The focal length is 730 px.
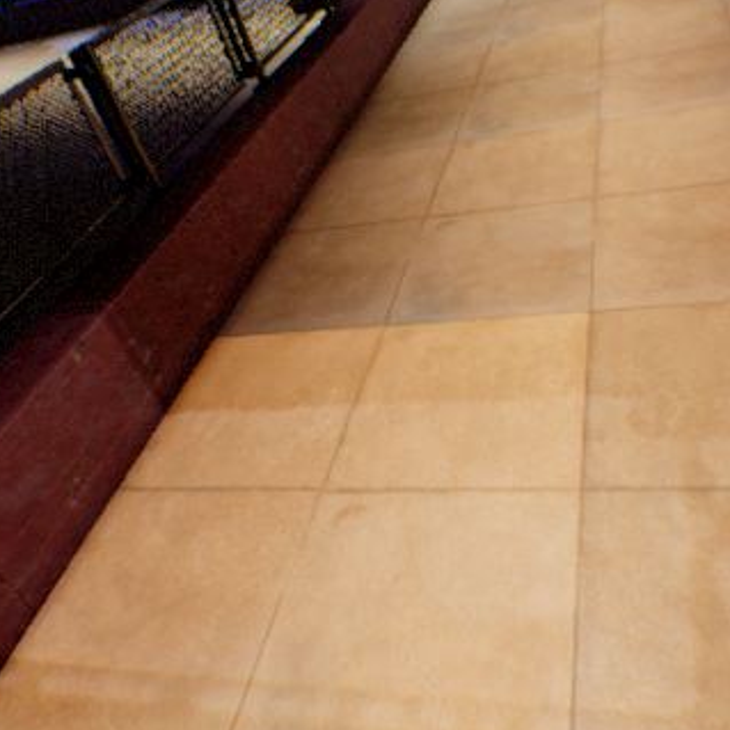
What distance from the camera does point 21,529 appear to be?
4417 mm

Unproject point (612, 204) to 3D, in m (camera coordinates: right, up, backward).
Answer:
(2.06, 1.34, -5.77)

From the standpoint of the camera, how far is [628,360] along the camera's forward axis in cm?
446

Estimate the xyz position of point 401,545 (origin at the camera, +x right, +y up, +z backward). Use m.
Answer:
(0.22, -0.93, -4.03)

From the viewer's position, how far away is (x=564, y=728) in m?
3.12

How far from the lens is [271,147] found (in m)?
6.98

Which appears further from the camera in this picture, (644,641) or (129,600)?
(129,600)

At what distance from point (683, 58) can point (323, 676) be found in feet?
23.5

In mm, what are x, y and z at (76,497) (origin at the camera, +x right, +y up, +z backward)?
(-1712, -764, -4780)

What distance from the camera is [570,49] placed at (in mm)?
8595

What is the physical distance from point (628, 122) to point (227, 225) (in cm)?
395

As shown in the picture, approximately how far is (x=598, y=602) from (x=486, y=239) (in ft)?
10.9

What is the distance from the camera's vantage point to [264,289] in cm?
644

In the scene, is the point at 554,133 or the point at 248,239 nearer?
the point at 248,239

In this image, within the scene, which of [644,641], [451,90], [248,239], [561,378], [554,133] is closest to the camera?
[644,641]

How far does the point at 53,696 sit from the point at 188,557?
87cm

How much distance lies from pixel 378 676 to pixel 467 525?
2.81 ft

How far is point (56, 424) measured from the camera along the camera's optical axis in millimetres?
4629

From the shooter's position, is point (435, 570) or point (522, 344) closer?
point (435, 570)

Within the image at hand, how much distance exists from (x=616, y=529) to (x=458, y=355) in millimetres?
1714

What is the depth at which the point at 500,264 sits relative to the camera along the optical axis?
5.64 metres

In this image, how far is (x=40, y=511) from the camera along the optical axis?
453 centimetres

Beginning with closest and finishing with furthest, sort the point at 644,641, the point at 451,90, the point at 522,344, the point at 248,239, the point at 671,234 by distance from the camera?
the point at 644,641 < the point at 522,344 < the point at 671,234 < the point at 248,239 < the point at 451,90
